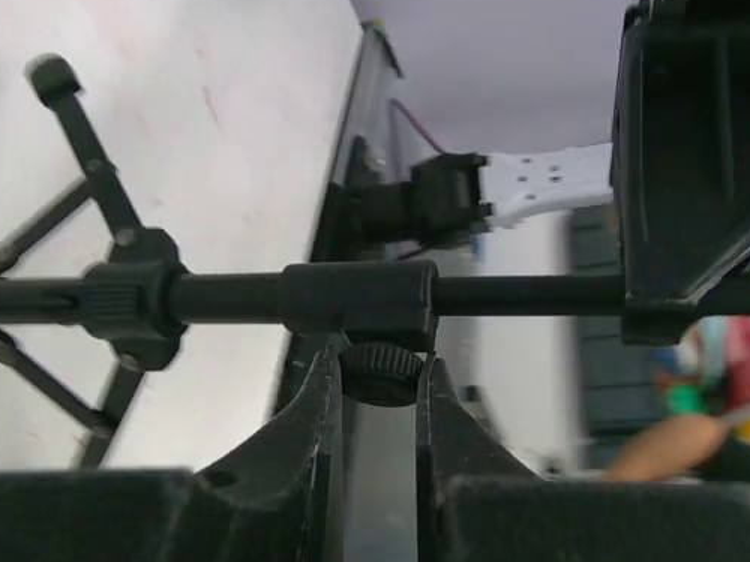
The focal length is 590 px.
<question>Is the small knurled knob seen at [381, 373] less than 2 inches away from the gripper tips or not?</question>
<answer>Yes.</answer>
